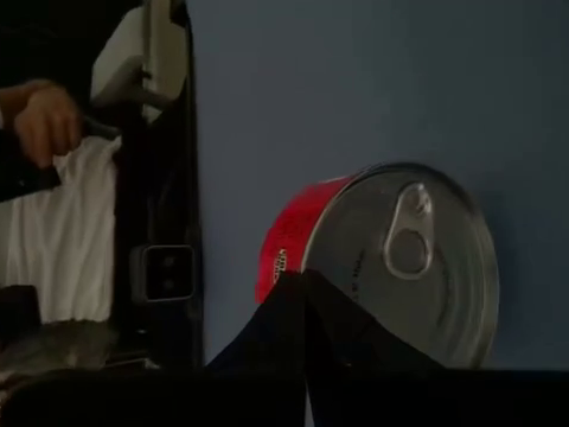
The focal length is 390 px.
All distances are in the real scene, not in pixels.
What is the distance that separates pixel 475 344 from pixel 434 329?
0.057 ft

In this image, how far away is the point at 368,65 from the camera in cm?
21.1

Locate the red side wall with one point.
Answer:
(286,263)

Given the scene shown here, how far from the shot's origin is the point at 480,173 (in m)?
0.168

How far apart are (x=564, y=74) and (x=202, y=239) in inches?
9.88

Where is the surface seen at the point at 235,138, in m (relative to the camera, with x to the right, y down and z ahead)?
(-0.038, -0.057, 0.293)

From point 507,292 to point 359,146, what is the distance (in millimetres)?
99

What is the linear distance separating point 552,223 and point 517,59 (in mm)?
67

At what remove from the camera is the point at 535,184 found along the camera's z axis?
0.154 m

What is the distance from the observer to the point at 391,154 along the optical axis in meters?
0.198

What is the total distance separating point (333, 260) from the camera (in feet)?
0.382

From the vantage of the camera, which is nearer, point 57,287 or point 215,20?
point 215,20

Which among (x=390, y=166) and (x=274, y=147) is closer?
(x=390, y=166)

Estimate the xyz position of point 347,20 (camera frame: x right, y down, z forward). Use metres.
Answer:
(0.036, -0.110, 0.223)

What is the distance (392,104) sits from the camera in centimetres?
20.0

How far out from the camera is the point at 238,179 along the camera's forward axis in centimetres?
28.6

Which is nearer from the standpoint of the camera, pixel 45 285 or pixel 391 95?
pixel 391 95

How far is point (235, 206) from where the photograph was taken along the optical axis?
11.29 inches
